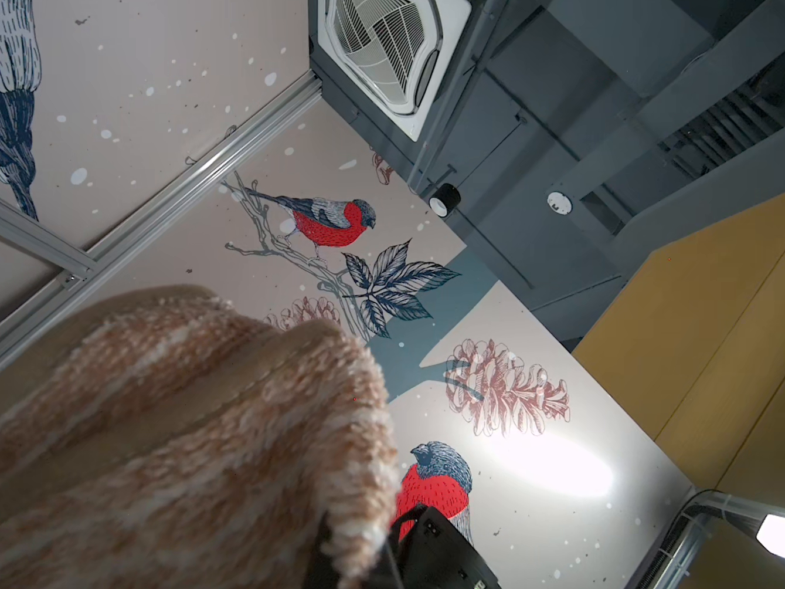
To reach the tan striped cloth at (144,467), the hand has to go left.
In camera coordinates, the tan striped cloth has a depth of 10 cm.
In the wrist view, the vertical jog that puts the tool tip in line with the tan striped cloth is 1 cm up.
